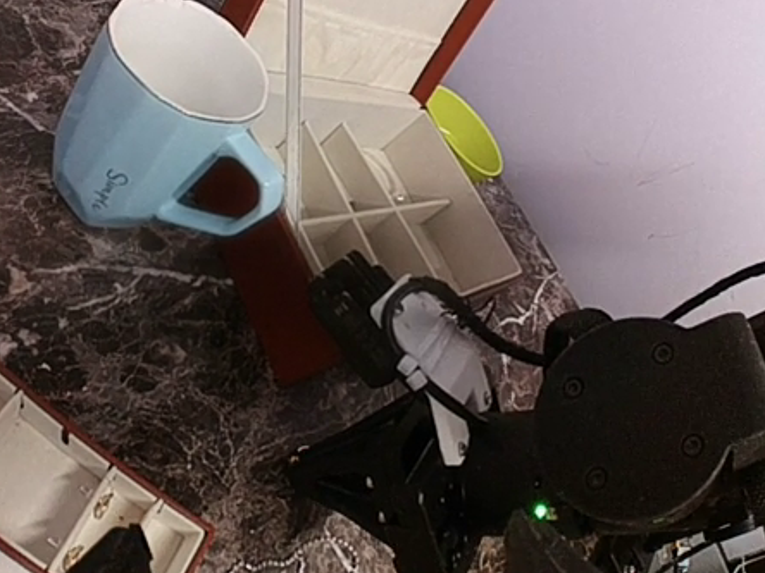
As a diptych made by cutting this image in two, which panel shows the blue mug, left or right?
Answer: left
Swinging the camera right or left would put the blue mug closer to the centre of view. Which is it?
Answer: left
